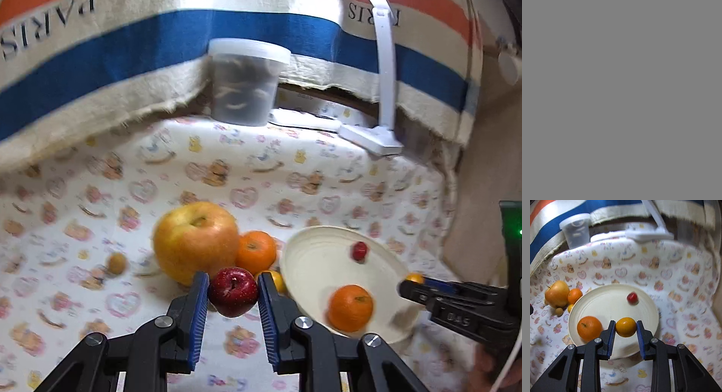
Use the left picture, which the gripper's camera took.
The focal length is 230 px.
> For my lab report, what is the width of the small red apple at x=233, y=297? In metres, please.
0.025
> The big yellow apple at x=196, y=244 or the cream plate at x=311, y=242, which one's closer?
big yellow apple
> How far is it from the cream plate at x=311, y=242 over to the big yellow apple at x=196, y=244? In metres, please.
0.182
